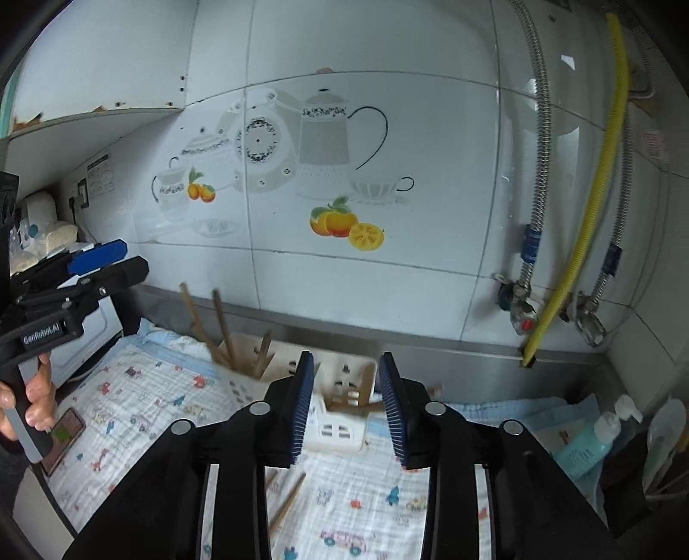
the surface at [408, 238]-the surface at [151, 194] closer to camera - the surface at [408, 238]
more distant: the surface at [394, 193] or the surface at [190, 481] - the surface at [394, 193]
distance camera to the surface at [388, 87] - 23.9 cm
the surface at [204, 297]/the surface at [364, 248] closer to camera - the surface at [364, 248]
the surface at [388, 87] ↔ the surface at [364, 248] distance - 21.3 cm
